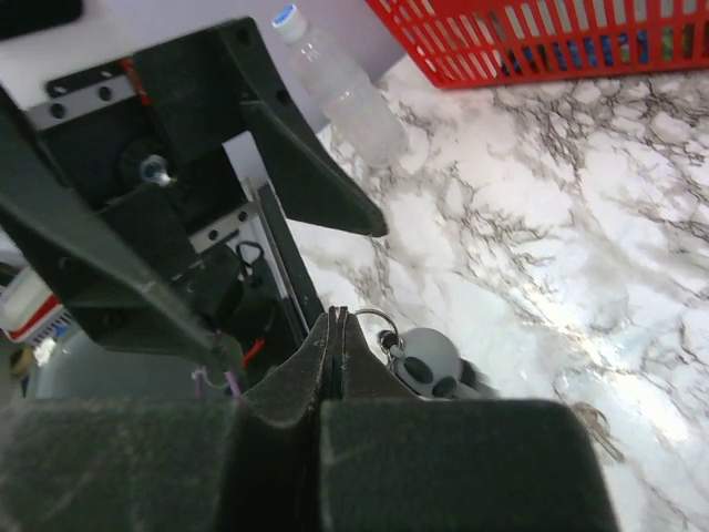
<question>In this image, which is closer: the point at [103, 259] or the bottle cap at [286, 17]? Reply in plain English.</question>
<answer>the point at [103, 259]</answer>
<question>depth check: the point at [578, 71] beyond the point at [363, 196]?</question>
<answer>Yep</answer>
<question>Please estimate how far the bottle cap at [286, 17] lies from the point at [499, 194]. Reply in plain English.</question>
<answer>Roughly 27.2 cm.</answer>
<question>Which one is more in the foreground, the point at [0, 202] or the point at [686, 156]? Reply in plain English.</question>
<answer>The point at [0, 202] is nearer the lens.</answer>
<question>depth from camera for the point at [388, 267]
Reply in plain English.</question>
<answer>47.8 cm.</answer>
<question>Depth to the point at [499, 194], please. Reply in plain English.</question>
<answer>Looks like 44.3 cm.</answer>
